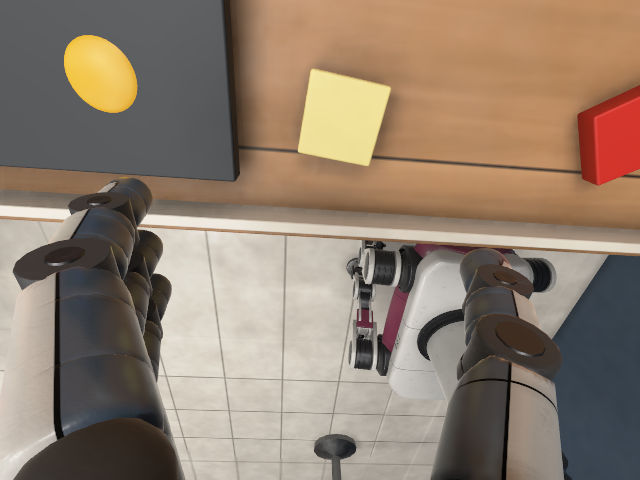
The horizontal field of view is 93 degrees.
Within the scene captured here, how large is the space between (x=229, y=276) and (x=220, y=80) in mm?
1247

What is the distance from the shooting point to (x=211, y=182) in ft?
0.839

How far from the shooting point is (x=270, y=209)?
0.860 ft

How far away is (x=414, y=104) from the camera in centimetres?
22.8

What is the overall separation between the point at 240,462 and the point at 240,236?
76.54 inches

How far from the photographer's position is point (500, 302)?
3.94 inches

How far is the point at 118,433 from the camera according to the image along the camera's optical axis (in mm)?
38

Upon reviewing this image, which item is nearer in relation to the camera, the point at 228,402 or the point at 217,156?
the point at 217,156

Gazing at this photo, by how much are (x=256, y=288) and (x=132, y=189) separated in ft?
4.371

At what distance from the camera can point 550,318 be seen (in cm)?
153.3

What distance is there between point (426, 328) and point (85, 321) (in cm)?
79.0

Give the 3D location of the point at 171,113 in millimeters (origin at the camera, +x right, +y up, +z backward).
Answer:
(-100, 85, -203)

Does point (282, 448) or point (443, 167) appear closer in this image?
point (443, 167)

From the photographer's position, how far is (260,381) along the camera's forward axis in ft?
5.741

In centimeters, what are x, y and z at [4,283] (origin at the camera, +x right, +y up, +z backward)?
(-142.3, -19.6, -135.9)

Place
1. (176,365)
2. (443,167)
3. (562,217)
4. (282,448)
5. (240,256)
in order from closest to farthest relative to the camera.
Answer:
1. (443,167)
2. (562,217)
3. (240,256)
4. (176,365)
5. (282,448)

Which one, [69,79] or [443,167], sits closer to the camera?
[69,79]

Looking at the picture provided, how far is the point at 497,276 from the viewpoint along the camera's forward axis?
113mm

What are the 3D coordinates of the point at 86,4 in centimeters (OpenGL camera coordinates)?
(-13.4, 13.5, -17.3)

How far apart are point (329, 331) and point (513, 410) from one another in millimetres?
1548

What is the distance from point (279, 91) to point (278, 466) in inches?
108.50

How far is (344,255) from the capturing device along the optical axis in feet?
4.314

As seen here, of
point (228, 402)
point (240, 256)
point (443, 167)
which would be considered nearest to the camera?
point (443, 167)
